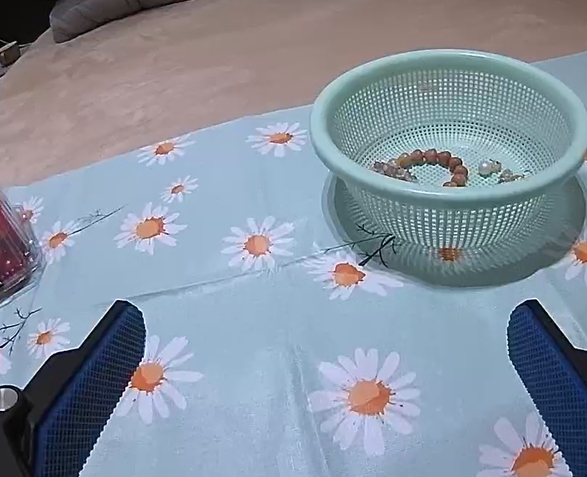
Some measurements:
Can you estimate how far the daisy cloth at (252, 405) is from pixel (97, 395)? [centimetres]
approximately 16.5 cm
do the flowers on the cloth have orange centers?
yes, the flowers have orange centers.
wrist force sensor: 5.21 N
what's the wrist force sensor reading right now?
the wrist force sensor reads 5.21 N.
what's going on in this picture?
a pale green mesh basket with beaded jewelry in it sits on a light blue flowery cloth, with two dark gripper fingers reaching in from the bottom corners.
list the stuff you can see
basket, beaded jewelry, flowery cloth, gripper fingers, red item at the edge
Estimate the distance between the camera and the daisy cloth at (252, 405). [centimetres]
approximately 24.4 cm
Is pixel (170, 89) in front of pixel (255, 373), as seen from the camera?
no
